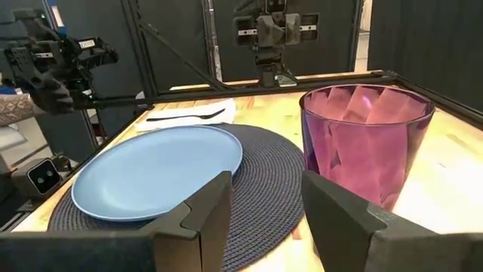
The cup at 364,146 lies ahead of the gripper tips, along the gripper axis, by 52 millimeters.
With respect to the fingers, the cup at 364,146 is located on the right.
